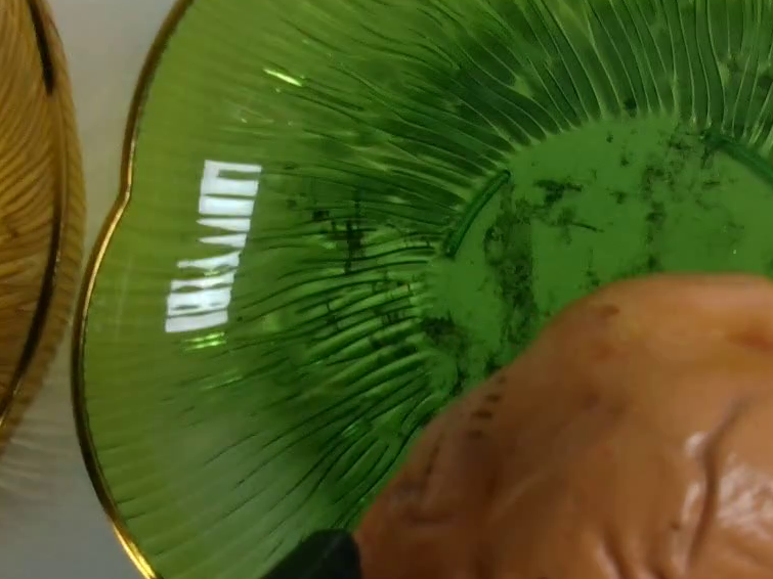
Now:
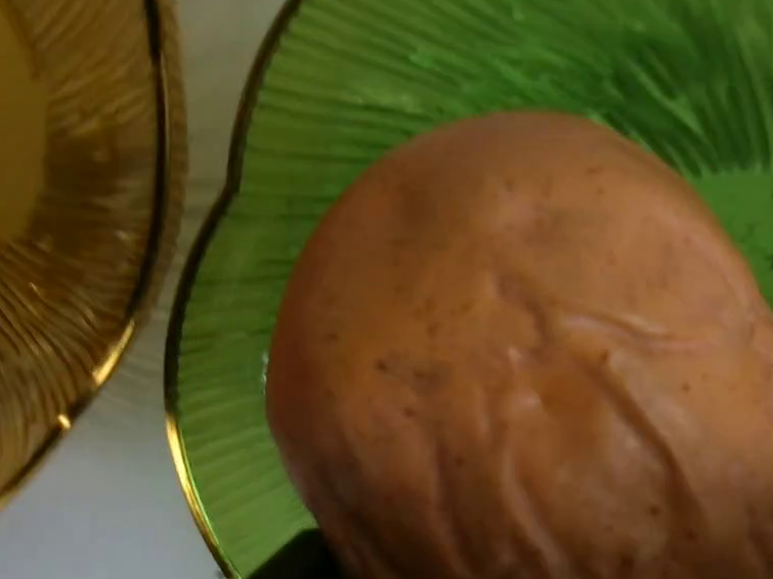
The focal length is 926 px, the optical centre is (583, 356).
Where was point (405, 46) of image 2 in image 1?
[278, 61]
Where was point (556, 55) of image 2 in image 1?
[408, 55]
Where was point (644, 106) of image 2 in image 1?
[489, 91]
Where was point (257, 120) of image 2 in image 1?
[152, 138]
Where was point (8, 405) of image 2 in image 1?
out of view
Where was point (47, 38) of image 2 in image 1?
out of view
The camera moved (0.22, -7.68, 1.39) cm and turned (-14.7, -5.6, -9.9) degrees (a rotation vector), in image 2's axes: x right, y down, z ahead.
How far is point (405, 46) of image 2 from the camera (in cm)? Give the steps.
Same point in image 1: (278, 61)
Lens distortion: small
Without the rotation = (278, 61) rotated by (14.7, 5.6, 9.9) degrees = (424, -266)
Shift in y = -266 - 46 = -312 px
Pixels from centre = -266 - 356 = -622 px
Depth = (focal length × move down - pixels from centre × move ahead) / shift = (926 × (-7.68) - (-622) × 1.39) / (-312) = (-7111.68 - (-864.58)) / (-312) = -6247.1 / (-312) = 20.0 cm
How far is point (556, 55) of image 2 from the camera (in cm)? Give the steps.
Same point in image 1: (408, 55)
Lens distortion: small
Without the rotation = (408, 55) rotated by (14.7, 5.6, 9.9) degrees = (566, -254)
Shift in y = -254 - 55 = -309 px
Pixels from centre = -254 - 356 = -610 px
Depth = (focal length × move down - pixels from centre × move ahead) / shift = (926 × (-7.68) - (-610) × 1.39) / (-309) = (-7111.68 - (-847.9)) / (-309) = -6263.78 / (-309) = 20.3 cm
